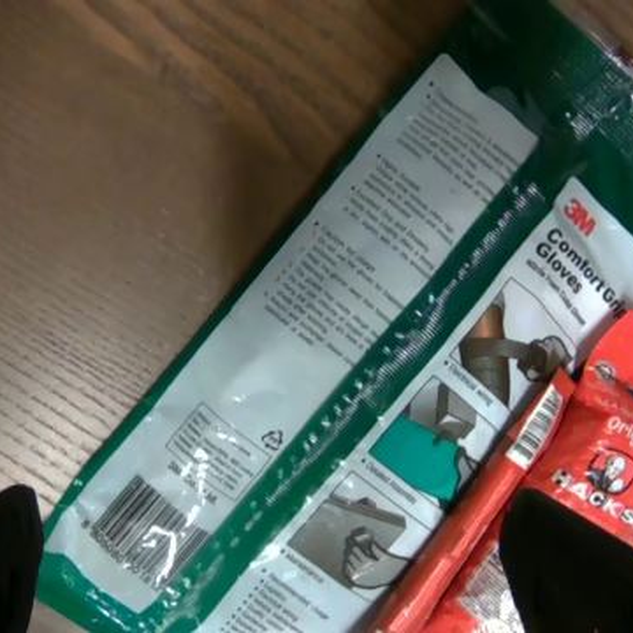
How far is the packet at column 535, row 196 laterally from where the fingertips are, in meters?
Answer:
About 0.101 m right.
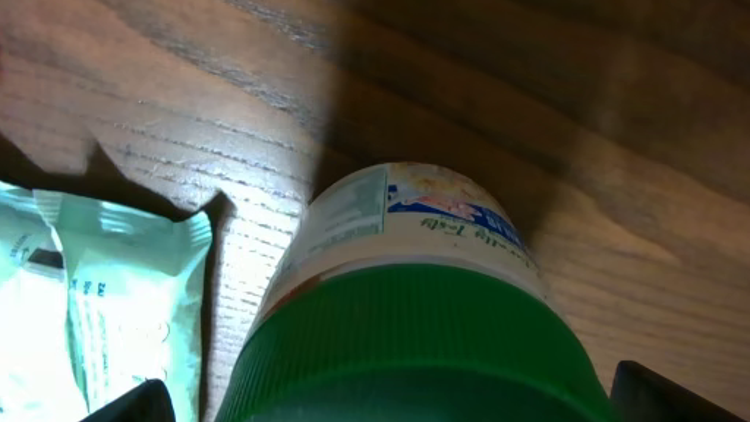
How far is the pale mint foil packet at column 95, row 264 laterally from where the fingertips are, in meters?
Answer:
About 0.075 m left.
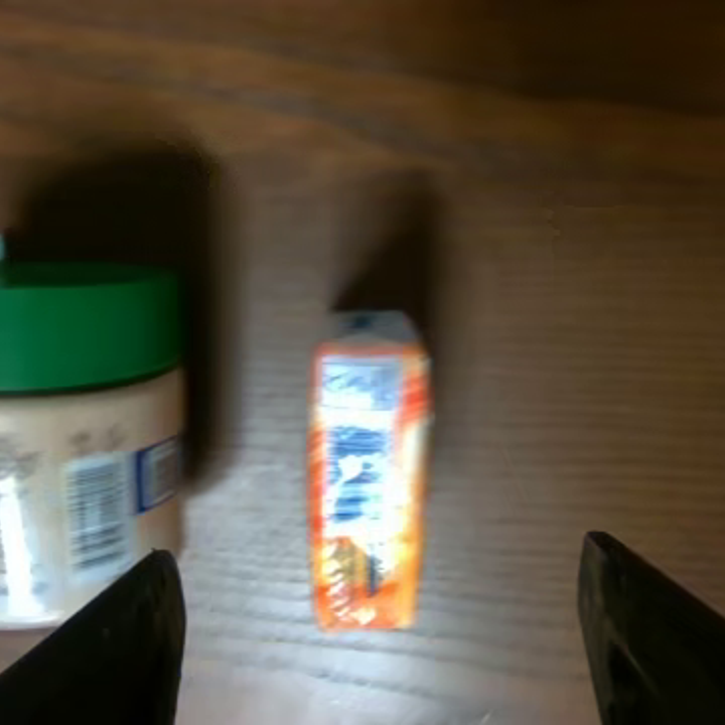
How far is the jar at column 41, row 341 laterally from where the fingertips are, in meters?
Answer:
About 0.071 m left.
